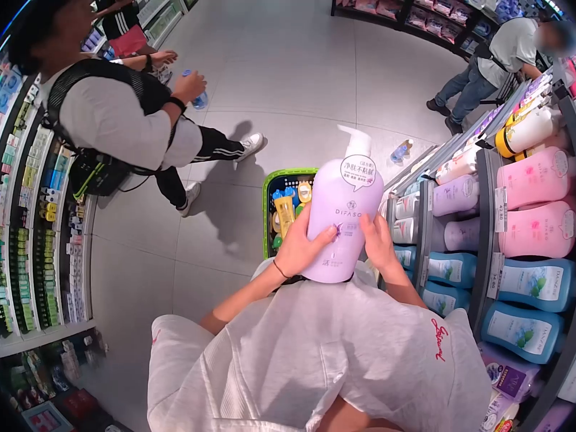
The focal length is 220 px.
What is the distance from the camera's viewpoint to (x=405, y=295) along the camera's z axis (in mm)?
334

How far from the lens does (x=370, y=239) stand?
31.9cm

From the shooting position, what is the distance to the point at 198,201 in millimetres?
1467

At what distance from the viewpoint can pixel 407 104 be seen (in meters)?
1.535

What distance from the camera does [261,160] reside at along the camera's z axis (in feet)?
4.931

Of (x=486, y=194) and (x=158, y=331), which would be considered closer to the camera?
(x=158, y=331)

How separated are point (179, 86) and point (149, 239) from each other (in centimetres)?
132.0

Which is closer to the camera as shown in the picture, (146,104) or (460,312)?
(460,312)

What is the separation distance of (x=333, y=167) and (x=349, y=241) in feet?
0.384

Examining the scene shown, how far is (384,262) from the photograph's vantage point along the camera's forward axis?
1.071 feet

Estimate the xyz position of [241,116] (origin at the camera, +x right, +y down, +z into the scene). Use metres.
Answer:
(-0.385, -0.819, 1.664)

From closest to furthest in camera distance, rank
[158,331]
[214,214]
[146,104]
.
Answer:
[158,331], [146,104], [214,214]

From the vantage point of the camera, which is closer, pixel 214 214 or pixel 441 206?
pixel 441 206

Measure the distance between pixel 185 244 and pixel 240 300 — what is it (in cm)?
124.0

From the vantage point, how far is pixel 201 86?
0.602 m

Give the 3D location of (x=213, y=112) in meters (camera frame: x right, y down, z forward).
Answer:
(-0.615, -0.844, 1.602)

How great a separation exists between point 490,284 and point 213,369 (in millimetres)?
537

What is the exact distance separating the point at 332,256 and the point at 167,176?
1.147 meters

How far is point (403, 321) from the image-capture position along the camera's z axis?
221 mm

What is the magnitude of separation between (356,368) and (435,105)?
6.907ft

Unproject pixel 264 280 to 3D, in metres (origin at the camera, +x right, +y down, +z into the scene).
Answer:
(-0.039, 0.107, 0.355)

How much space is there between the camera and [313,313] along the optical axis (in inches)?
11.44

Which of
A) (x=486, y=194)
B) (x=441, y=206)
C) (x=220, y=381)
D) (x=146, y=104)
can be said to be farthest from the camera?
(x=441, y=206)
